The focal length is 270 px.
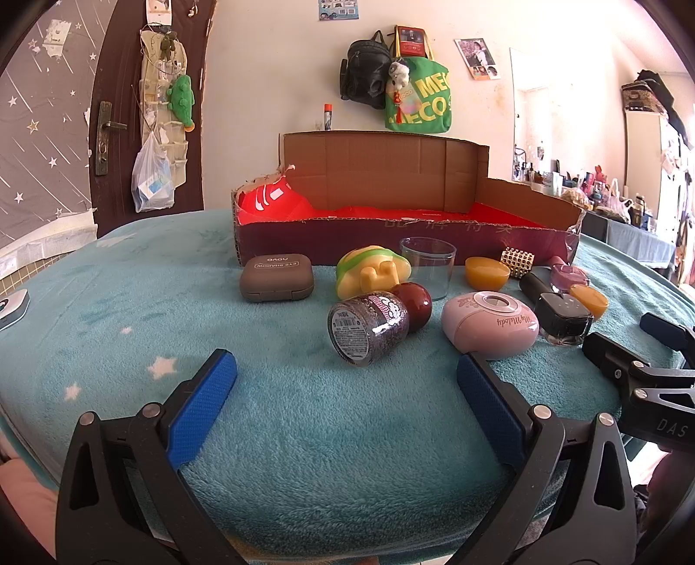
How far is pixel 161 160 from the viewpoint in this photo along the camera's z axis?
0.749m

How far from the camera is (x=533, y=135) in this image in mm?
1130

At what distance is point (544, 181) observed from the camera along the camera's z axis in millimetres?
1170

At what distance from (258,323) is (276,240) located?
81 millimetres

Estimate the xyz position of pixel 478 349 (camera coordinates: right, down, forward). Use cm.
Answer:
(5.9, 3.2, 10.5)

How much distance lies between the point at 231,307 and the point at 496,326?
14.6 centimetres

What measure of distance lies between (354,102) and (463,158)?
96.9 cm

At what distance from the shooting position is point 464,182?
435 millimetres

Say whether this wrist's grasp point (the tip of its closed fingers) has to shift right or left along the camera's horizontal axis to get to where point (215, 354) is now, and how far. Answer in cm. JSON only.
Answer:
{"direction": "left", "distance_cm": 5.2}

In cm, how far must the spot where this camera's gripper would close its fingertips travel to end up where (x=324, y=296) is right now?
4.8

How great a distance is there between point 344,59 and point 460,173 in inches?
40.45

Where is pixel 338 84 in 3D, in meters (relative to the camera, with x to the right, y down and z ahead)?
(-0.032, -0.955, 1.076)

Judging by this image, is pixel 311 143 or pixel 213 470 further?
pixel 311 143

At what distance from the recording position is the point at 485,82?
3.375 ft

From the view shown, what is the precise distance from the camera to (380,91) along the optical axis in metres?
0.974

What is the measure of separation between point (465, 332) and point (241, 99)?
4.890 feet

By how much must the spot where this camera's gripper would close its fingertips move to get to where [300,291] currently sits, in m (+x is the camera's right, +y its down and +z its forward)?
(-0.027, -0.026, 0.032)

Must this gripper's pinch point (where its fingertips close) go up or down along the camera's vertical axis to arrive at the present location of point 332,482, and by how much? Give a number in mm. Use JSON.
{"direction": "down", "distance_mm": 25}

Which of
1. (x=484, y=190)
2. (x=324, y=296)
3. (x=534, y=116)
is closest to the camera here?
(x=324, y=296)

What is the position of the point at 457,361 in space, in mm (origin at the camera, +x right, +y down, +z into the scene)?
(52, 39, 112)

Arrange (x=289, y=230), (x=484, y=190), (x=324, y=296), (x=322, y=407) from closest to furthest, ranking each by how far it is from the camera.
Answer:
(x=322, y=407) → (x=324, y=296) → (x=289, y=230) → (x=484, y=190)

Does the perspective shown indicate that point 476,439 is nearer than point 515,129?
Yes

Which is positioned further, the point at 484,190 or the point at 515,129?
the point at 515,129

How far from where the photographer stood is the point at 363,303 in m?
0.110

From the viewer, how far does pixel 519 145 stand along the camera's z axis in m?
1.164

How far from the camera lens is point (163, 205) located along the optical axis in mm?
844

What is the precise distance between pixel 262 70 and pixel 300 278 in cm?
143.2
